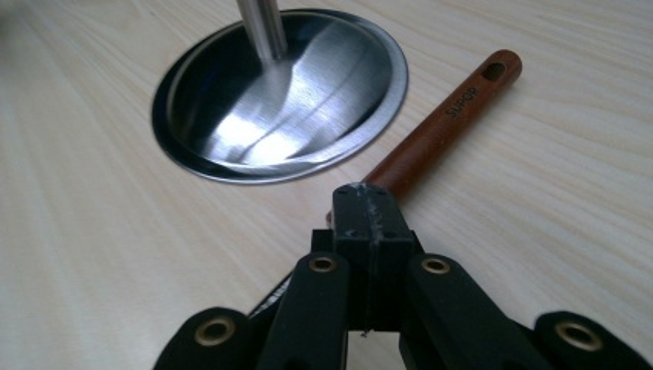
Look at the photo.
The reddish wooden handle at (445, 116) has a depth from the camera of 15 centimeters.
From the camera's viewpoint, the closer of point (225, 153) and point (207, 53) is point (225, 153).
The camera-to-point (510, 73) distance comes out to 16 centimeters.
